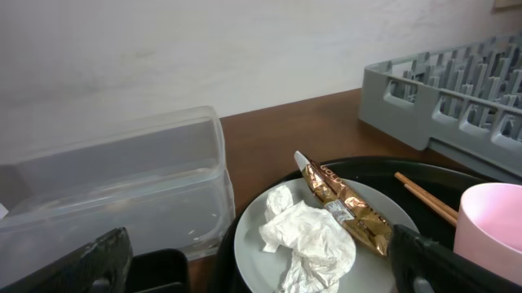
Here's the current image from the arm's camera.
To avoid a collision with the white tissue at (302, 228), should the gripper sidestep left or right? Left
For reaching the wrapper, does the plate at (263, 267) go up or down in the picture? Up
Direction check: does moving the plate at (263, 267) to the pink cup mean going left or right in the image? Right
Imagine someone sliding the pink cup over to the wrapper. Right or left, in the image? Left
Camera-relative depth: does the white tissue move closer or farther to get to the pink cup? Closer
